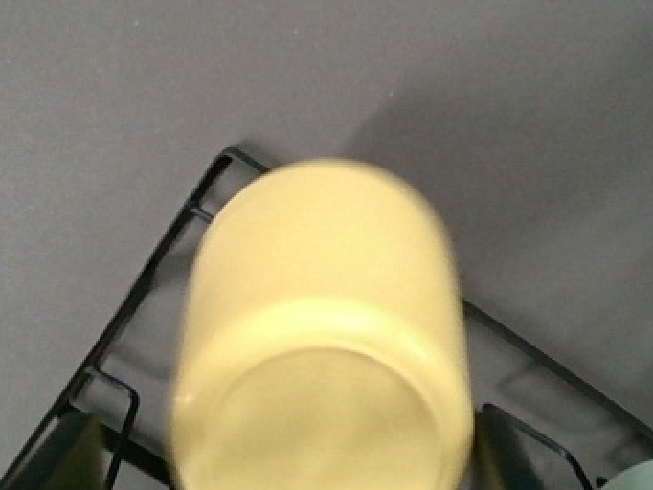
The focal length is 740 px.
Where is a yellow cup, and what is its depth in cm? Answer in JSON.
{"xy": [320, 406], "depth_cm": 14.2}
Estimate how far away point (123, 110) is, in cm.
28.5
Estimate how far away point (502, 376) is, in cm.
30.6
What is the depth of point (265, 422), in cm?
14.3
